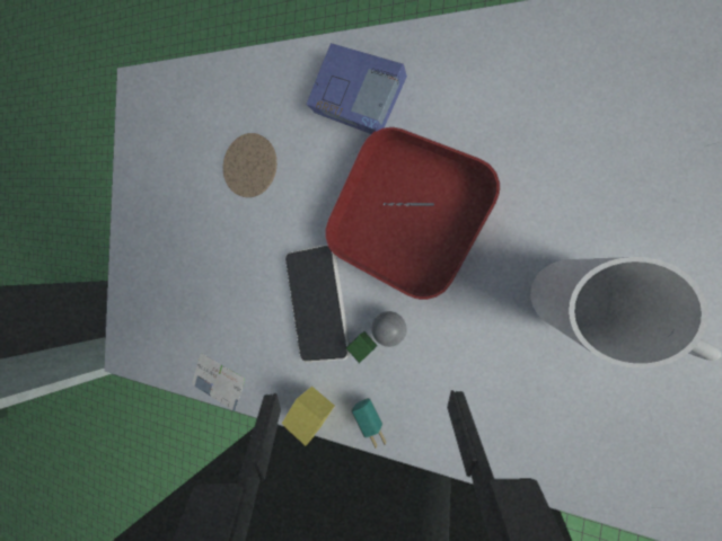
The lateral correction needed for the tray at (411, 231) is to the right.
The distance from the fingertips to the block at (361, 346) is 23 centimeters.
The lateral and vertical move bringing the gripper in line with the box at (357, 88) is 0 centimeters to the left and 11 centimeters up.
